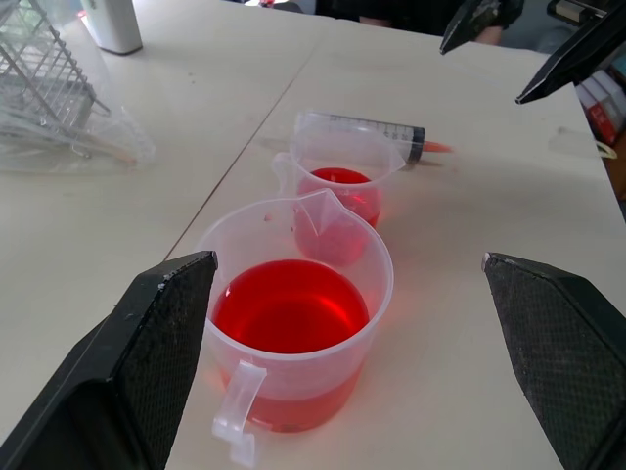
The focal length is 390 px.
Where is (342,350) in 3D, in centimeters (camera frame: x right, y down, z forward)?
(1.2, 4.4, 15.4)

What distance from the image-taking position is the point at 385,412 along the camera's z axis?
23.5 cm

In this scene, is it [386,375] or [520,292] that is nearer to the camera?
[520,292]

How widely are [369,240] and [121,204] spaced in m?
0.24

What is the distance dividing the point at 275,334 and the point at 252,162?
8.16 inches

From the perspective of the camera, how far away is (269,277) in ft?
0.78

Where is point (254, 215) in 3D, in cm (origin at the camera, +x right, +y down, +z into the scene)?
(-3.1, -1.2, 21.1)

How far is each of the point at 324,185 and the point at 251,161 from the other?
16.2cm

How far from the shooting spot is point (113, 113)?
1.288 feet

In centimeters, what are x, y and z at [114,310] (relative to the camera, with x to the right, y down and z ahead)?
(-3.4, 1.3, 6.7)

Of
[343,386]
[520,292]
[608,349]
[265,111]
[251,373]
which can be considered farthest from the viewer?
[265,111]

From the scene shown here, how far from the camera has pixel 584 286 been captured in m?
0.07

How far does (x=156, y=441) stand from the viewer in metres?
0.07

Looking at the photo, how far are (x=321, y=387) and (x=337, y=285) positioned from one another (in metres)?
0.07

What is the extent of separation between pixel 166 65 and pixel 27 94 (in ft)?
0.80

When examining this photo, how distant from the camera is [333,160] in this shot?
31.3 cm

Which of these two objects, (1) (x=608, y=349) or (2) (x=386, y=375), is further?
(2) (x=386, y=375)

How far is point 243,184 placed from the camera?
1.201ft

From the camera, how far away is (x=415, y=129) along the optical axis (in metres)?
0.39

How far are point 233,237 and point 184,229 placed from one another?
132 millimetres

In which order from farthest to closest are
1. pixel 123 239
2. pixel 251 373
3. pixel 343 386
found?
pixel 123 239 > pixel 343 386 > pixel 251 373

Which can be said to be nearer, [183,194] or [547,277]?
[547,277]

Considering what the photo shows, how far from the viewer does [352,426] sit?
229 mm
